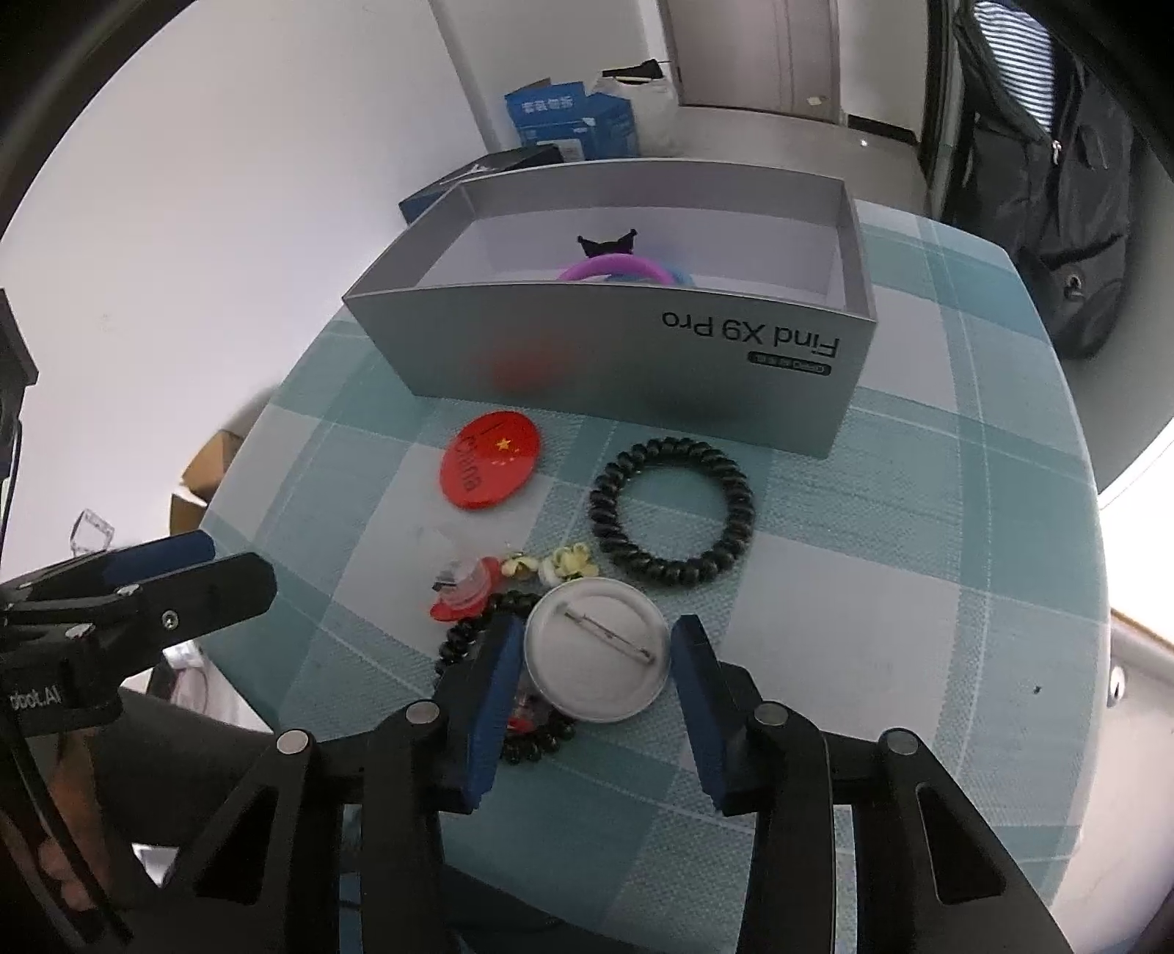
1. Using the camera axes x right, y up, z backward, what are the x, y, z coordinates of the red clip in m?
(-0.041, -0.026, -0.129)
